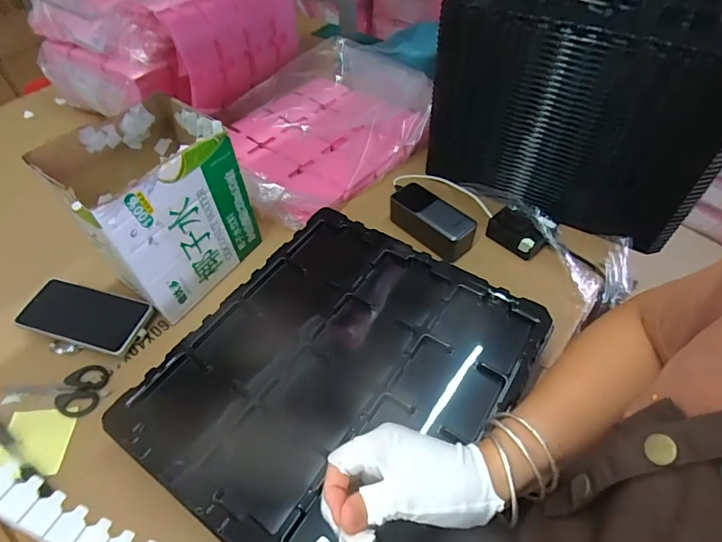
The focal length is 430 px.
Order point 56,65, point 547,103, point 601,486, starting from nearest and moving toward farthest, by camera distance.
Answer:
1. point 601,486
2. point 547,103
3. point 56,65

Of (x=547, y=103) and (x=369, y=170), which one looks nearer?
(x=547, y=103)

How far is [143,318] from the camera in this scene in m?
0.573

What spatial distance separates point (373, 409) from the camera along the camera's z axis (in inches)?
17.27

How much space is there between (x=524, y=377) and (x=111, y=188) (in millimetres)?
553

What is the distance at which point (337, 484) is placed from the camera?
1.014 feet

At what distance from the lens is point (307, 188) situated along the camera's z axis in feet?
2.357

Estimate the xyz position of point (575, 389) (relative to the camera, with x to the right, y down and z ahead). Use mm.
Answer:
(170, 95, 346)

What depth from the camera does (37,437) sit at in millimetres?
493

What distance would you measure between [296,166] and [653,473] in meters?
0.646

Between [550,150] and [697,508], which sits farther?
[550,150]

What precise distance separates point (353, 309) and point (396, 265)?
9.0 cm

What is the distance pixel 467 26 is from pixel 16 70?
2075 millimetres

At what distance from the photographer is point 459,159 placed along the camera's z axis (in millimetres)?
699

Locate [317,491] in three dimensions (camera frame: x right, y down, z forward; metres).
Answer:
(-0.040, 0.200, 0.395)

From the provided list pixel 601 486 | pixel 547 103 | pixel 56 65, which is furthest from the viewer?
pixel 56 65

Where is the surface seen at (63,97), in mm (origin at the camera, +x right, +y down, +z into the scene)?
(-625, -365, 913)

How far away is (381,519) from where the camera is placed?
0.977 feet

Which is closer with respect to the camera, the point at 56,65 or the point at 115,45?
the point at 115,45

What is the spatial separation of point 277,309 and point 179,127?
0.977 ft

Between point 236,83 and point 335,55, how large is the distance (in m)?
0.213

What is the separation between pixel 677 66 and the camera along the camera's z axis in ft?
1.487

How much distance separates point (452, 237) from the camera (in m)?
0.603
